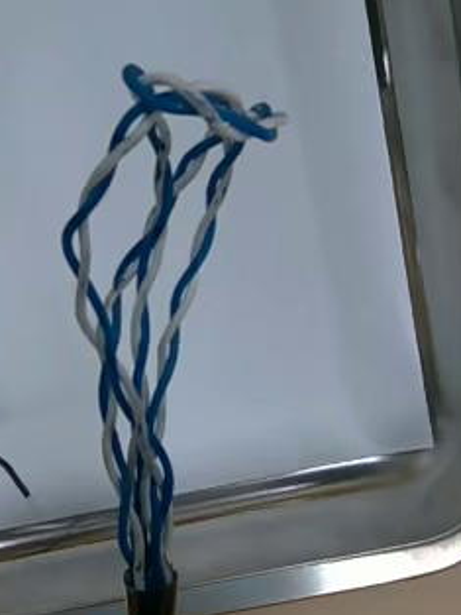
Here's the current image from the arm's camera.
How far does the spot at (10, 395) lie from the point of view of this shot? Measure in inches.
I'd estimate 9.2 in.

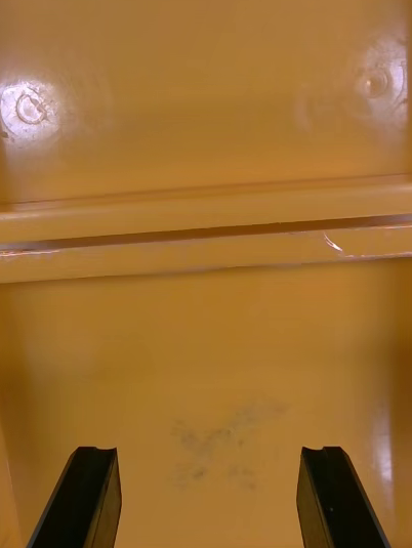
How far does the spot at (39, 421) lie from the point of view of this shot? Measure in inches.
I'd estimate 11.3 in.

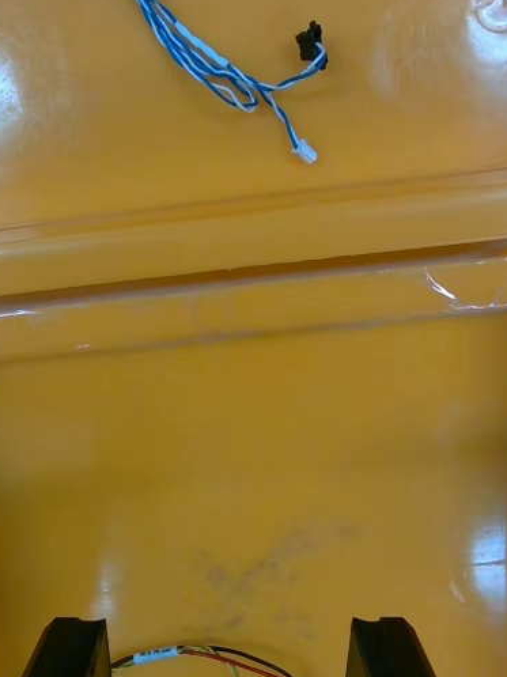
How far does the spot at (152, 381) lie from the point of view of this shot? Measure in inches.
I'd estimate 9.1 in.

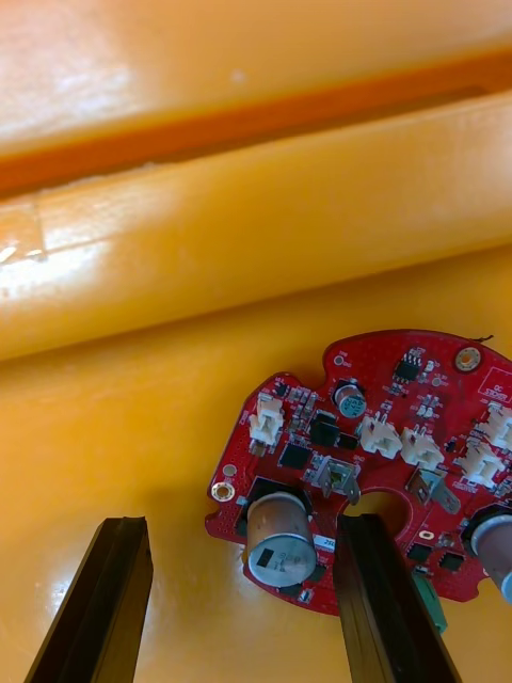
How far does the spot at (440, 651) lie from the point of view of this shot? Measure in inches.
I'd estimate 2.6 in.

